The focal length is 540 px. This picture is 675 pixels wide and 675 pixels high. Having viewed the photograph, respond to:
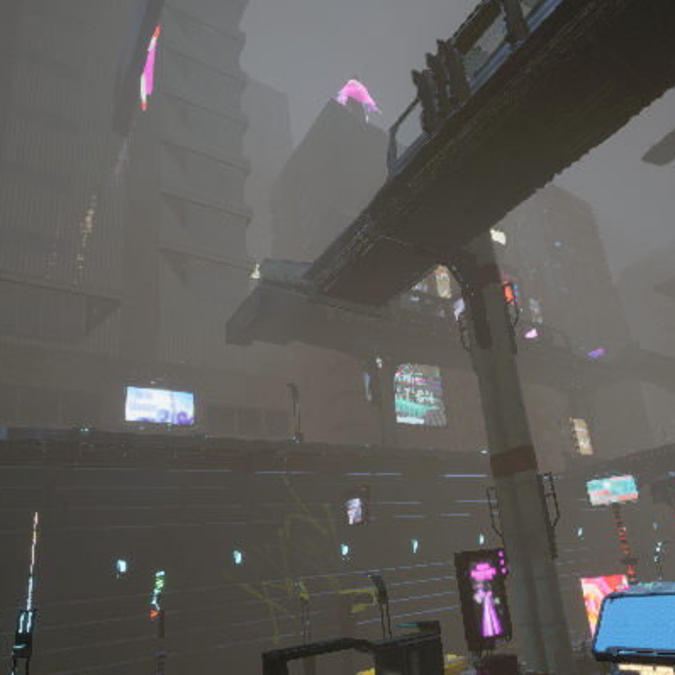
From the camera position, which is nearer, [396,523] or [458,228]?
[458,228]

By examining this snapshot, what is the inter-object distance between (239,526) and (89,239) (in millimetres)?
30464

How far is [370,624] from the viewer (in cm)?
2998

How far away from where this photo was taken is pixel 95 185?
50609 millimetres

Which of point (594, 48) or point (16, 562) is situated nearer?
point (594, 48)

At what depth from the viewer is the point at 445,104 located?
21.2m

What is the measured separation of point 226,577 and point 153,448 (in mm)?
7739

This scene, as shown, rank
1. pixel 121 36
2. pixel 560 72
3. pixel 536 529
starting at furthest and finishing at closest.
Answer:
pixel 121 36 > pixel 536 529 > pixel 560 72

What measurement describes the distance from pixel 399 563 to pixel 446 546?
4294 millimetres

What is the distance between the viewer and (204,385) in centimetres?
4889

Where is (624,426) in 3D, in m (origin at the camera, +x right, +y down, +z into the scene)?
(39.31, 12.29, 70.09)

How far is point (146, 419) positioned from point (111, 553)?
62.8ft

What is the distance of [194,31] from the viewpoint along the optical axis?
65516 millimetres

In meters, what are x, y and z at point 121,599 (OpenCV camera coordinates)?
(-9.92, 12.20, 24.62)

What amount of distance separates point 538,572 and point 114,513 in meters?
19.6

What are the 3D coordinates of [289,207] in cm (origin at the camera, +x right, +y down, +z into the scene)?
(-571, -1567, 7115)

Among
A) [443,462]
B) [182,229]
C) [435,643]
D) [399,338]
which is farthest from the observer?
[182,229]

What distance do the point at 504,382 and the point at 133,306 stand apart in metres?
34.3

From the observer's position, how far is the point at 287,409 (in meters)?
50.8

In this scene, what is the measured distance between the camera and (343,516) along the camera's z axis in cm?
3213

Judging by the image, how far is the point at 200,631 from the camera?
1007 inches

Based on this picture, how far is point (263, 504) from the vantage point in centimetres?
3000

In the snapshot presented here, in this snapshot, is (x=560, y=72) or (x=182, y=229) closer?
(x=560, y=72)
